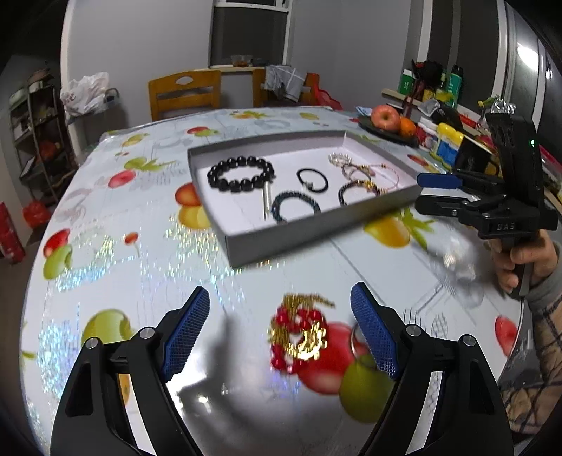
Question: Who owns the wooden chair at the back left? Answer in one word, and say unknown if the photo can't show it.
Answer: Unknown

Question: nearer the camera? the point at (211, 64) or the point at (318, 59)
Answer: The point at (211, 64)

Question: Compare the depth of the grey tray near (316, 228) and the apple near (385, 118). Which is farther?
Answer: The apple

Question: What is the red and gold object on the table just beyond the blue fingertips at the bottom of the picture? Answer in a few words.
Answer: Jewellery with red beads

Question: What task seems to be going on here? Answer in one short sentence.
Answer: Jewellery on a table seems to be being sorted or put into a tray with grippers.

